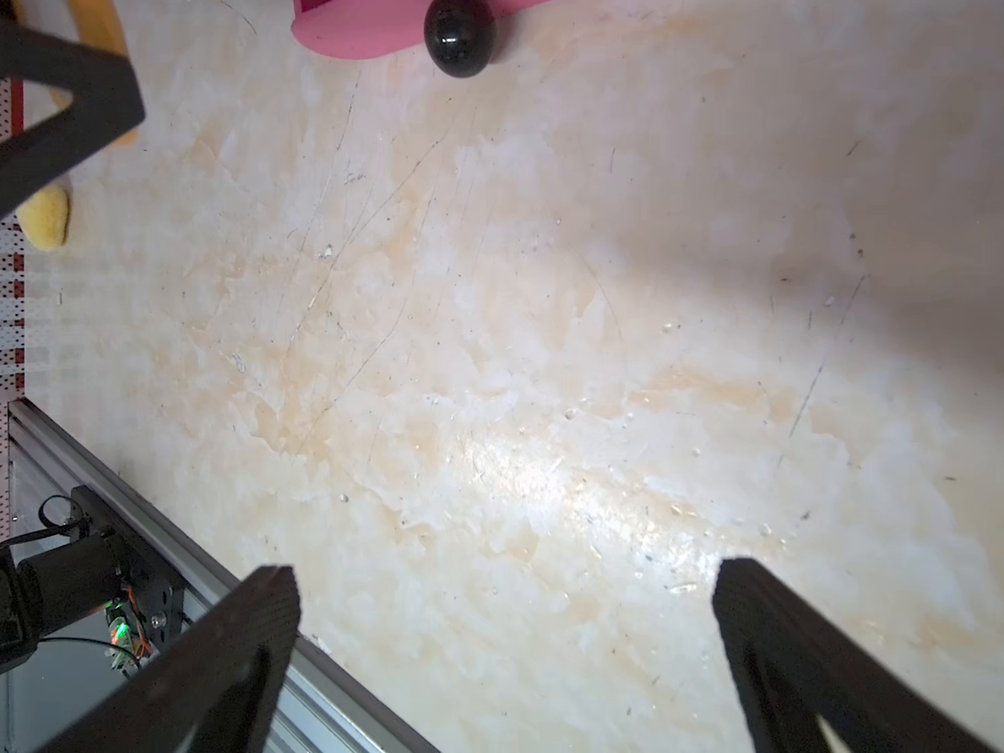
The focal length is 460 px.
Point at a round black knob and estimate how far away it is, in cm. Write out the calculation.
Position in the image: (457, 21)
Endpoints: (425, 33), (495, 33)
Size in the image = 495 - 425 = 70 px
True size ≈ 2.9 cm
Distance from the camera = focal length * true size / size in the image = 460 * 2.9 / 70 = 19.1 cm
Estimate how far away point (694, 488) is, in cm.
18.5
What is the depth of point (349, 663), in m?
0.29
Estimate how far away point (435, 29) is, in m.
0.19
